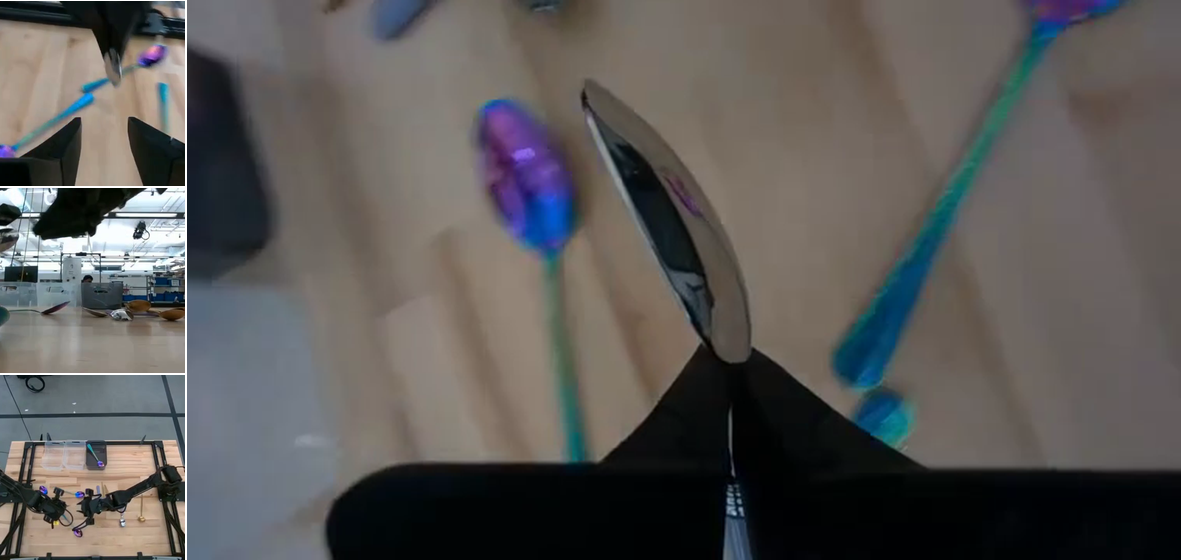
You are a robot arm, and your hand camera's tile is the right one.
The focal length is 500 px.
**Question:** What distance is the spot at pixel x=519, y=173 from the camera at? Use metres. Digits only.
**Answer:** 0.210

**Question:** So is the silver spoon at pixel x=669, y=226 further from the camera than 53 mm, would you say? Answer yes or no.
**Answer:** Yes

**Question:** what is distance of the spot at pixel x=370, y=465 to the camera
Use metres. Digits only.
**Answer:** 0.269

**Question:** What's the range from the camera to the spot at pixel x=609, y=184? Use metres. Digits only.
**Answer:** 0.223

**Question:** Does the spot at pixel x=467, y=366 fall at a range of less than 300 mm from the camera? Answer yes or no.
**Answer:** Yes

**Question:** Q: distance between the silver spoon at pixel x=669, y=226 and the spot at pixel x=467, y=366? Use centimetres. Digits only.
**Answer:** 19.6

